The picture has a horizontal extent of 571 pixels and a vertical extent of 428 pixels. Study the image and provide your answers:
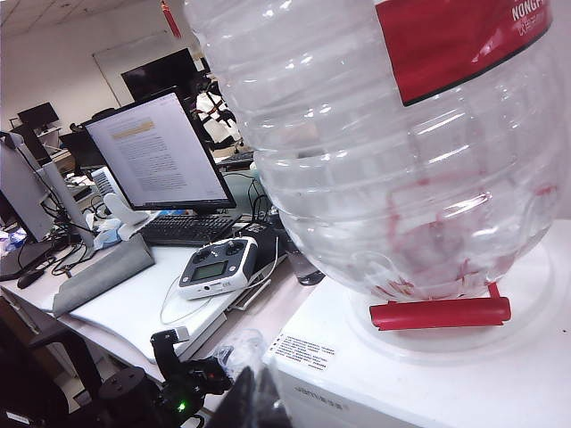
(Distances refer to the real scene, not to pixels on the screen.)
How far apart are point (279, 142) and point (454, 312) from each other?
0.187 metres

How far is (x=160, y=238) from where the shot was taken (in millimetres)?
1229

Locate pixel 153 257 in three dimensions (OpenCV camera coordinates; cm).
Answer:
(-40.1, 13.1, 119.1)

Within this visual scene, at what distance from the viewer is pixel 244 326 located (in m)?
0.841

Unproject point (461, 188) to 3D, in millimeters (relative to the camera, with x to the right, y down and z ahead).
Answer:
(107, -15, 254)

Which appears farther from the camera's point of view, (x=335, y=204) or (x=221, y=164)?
(x=221, y=164)

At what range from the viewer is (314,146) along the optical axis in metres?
0.267

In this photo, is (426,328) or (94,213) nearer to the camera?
(426,328)

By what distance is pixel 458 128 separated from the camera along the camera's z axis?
0.239 metres

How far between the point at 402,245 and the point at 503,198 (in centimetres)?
7.0

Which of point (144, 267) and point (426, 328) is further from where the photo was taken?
point (144, 267)

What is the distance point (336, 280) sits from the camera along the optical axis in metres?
0.356

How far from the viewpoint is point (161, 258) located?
116.2 centimetres

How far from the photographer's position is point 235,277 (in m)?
0.838

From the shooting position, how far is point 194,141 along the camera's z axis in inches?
39.07

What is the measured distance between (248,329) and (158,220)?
70.6 cm

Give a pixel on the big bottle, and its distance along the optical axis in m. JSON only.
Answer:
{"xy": [384, 152], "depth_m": 0.249}

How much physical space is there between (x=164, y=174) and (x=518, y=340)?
1.001 m
